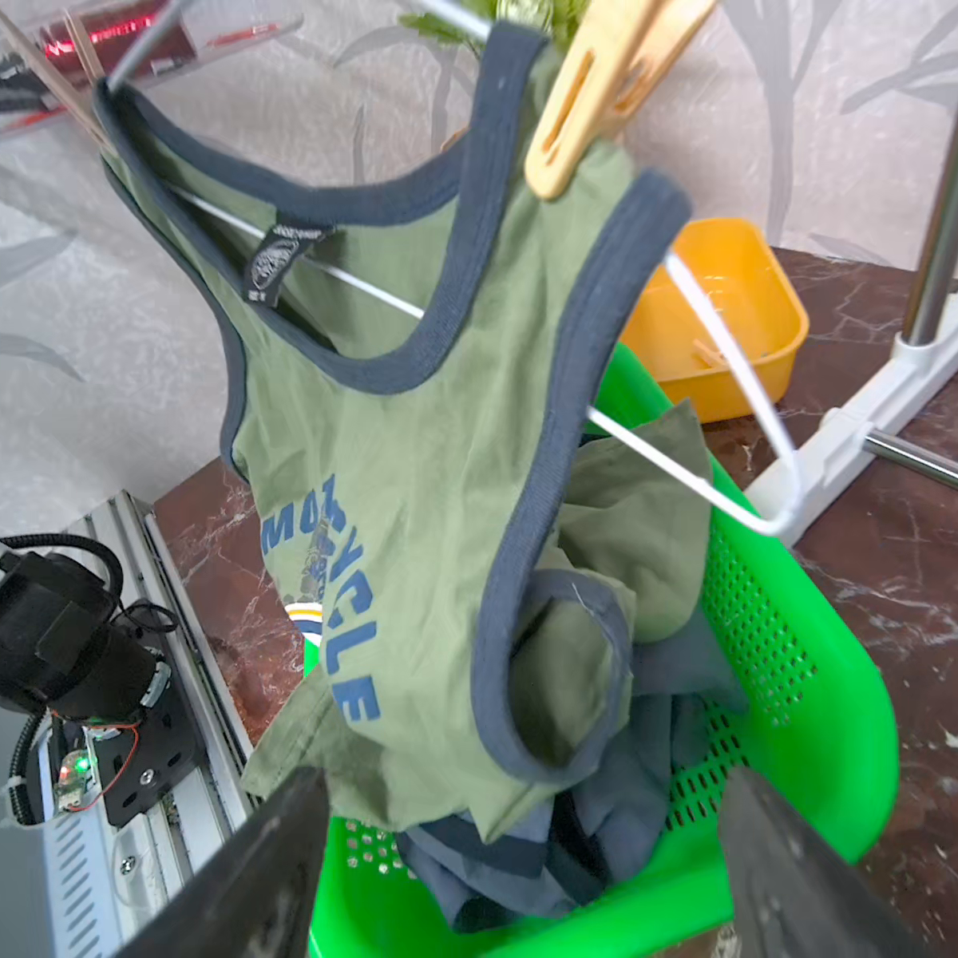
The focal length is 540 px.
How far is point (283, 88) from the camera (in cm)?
61.7
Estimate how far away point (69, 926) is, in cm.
34.9
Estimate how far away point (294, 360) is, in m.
0.27
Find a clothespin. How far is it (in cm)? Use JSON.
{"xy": [635, 34], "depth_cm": 11.8}
